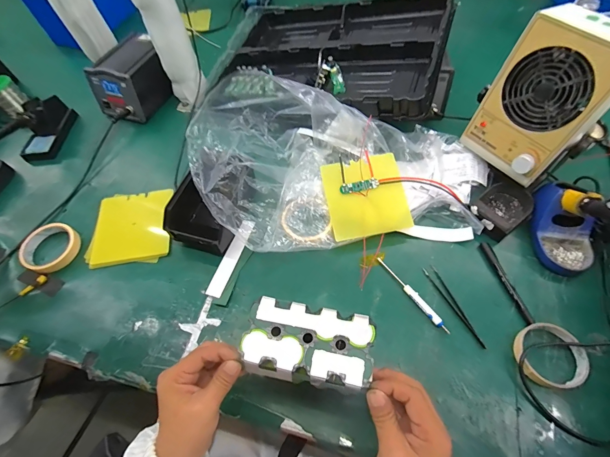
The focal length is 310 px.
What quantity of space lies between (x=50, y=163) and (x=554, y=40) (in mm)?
920

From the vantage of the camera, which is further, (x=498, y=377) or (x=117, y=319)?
(x=117, y=319)

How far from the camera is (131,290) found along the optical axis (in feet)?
1.676

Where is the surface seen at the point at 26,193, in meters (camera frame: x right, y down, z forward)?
(-0.562, -0.070, 0.633)

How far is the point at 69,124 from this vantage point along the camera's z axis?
2.403 feet

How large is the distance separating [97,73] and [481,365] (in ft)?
2.942

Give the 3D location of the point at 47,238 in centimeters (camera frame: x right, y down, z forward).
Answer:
(-45.8, 1.8, 55.9)

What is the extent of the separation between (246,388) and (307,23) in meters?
0.825

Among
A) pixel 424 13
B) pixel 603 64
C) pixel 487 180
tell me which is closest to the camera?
pixel 603 64

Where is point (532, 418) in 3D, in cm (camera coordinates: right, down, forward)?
(28.5, 23.8, 39.3)

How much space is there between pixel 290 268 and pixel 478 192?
36.2cm

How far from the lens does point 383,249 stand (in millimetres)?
522

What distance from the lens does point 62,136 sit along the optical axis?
714 millimetres

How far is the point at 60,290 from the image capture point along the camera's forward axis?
0.512 metres

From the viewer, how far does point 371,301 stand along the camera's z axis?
19.08 inches

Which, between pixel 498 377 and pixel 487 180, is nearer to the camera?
pixel 498 377

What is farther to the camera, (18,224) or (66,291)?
(18,224)

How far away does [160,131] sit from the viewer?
0.727 metres

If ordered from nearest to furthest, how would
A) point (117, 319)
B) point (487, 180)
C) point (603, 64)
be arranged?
point (603, 64), point (117, 319), point (487, 180)

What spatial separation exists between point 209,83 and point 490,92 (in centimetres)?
59.0

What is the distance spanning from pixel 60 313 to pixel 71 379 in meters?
0.649

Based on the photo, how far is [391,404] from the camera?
12.03 inches

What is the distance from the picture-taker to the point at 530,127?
481mm
